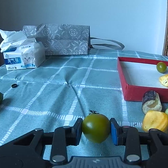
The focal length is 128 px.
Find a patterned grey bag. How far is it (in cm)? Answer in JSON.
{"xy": [63, 40], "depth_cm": 46.2}
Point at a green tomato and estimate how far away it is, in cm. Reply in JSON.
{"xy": [96, 128], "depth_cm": 12.7}
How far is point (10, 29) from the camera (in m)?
0.71
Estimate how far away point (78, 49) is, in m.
0.46
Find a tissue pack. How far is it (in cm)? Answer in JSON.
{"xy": [23, 57], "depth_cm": 34.8}
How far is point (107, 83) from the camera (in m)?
0.30
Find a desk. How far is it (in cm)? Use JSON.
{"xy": [56, 85], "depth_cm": 27.8}
